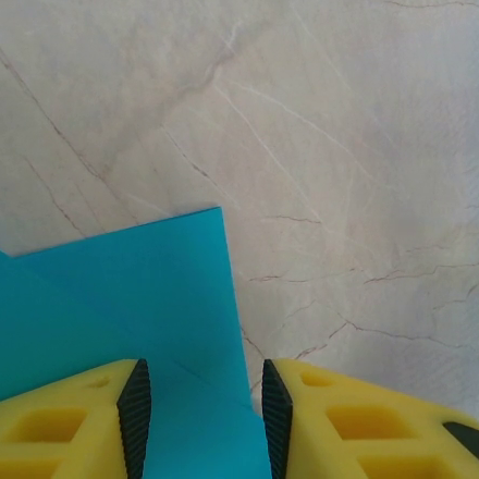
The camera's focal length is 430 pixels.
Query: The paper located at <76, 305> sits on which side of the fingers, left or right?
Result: Left, I think.
